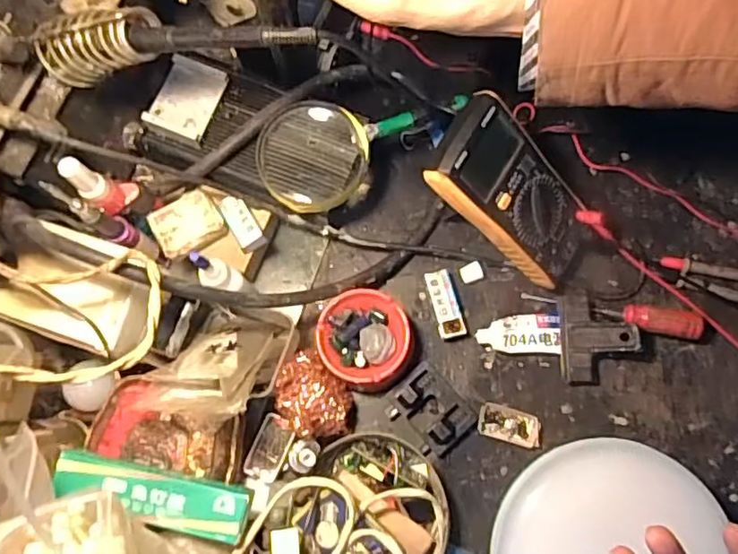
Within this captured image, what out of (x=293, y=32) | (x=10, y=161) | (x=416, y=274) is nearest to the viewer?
(x=293, y=32)

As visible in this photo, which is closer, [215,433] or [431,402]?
[215,433]

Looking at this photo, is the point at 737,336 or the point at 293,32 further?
the point at 737,336

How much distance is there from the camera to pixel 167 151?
0.543 meters

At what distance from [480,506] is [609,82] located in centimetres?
35.5

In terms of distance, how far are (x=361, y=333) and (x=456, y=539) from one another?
19.1cm

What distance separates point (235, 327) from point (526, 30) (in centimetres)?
33.2

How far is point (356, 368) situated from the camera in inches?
20.50

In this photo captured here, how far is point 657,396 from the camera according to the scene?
533 millimetres

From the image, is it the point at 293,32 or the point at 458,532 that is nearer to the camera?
the point at 293,32

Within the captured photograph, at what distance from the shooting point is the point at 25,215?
0.437 m

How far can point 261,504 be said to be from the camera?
51.1cm

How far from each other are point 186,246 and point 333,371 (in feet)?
0.534

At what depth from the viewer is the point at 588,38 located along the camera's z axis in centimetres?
34.3

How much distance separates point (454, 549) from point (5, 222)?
16.77 inches

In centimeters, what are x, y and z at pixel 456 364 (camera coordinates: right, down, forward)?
(7.9, 7.9, 54.8)

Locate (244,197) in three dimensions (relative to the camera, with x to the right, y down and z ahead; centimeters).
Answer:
(-10.9, -6.9, 53.2)

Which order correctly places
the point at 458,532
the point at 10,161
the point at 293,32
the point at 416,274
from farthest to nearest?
the point at 416,274
the point at 458,532
the point at 10,161
the point at 293,32

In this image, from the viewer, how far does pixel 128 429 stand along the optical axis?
0.484 metres

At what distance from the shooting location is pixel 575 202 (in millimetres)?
530

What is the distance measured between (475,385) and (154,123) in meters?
0.361

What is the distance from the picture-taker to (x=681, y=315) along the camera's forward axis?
0.526m

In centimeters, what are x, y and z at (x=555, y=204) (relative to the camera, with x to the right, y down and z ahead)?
(16.1, -6.2, 52.0)
